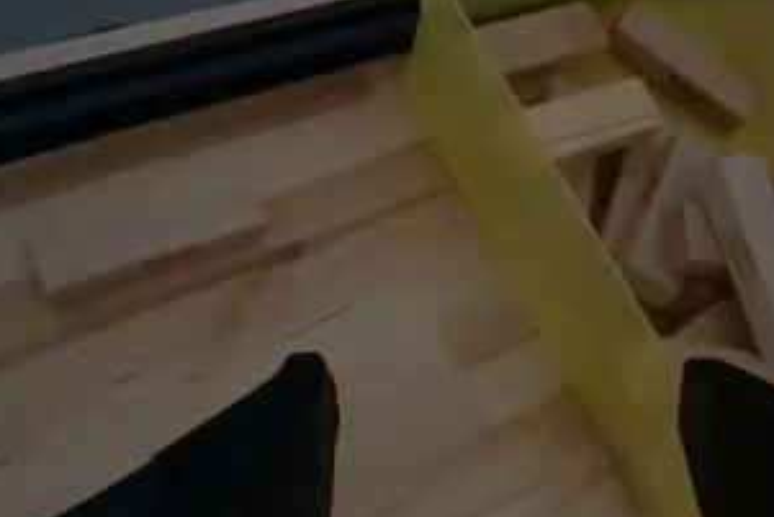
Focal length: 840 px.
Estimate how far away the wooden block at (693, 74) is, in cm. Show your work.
True span ≈ 7.6 cm
Endpoints: (622, 21), (749, 117)
Span in the image = √((749 - 622)² + (117 - 21)²) = 159 px
Depth = focal length × true span / span in the image = 840 × 7.6 / 159 = 40.2 cm
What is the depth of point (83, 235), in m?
0.272
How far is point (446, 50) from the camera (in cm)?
30.6
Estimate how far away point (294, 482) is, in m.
0.084
